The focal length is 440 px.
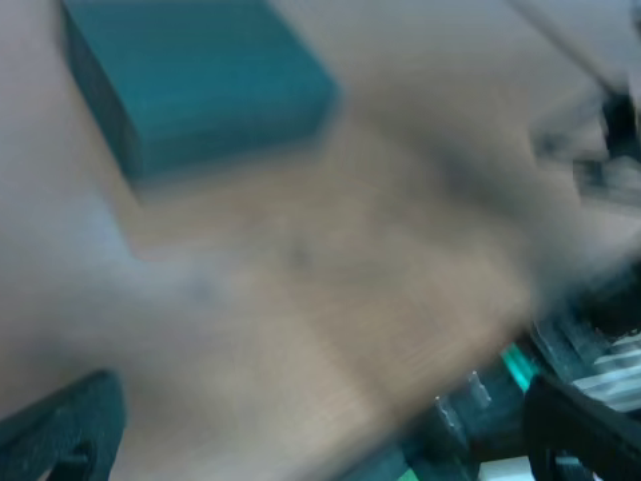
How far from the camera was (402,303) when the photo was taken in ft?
1.359

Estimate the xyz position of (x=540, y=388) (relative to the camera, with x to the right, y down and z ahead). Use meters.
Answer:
(0.045, 0.030, 0.088)

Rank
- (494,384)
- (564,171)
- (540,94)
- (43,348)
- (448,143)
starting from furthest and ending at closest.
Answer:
(540,94) → (564,171) → (448,143) → (494,384) → (43,348)

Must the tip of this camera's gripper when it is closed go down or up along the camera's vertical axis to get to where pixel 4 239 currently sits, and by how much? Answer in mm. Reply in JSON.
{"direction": "up", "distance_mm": 34}

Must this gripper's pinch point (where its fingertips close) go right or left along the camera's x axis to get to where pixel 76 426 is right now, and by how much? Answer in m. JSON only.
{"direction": "left", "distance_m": 0.043}

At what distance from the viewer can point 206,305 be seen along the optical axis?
1.155ft

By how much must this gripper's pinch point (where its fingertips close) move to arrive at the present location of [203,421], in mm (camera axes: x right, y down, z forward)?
(-82, 94, 210)

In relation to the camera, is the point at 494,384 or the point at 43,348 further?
the point at 494,384

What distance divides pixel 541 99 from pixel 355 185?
462 millimetres

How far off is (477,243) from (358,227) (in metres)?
0.146

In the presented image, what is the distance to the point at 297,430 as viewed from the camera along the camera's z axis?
1.053 feet

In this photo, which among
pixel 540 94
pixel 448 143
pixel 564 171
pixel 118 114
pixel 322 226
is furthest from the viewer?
pixel 540 94

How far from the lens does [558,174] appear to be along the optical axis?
0.627 meters

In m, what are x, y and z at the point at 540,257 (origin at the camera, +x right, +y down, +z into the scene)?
(0.261, 0.020, 0.512)

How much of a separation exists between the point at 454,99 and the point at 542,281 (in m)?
0.308

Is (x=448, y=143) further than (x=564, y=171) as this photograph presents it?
No

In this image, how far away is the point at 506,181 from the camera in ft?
1.891

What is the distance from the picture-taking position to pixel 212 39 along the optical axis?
405 mm

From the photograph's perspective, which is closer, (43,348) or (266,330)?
(43,348)

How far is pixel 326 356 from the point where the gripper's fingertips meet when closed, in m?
0.273

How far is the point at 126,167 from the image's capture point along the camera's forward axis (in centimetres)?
37.4

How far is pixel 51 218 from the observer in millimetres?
350

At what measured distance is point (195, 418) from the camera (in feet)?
0.997

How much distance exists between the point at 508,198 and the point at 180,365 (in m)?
0.442

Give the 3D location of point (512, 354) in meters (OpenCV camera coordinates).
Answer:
(0.185, 0.110, 0.416)

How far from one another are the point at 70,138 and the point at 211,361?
0.248 meters

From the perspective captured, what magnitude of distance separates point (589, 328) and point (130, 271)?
0.434 meters
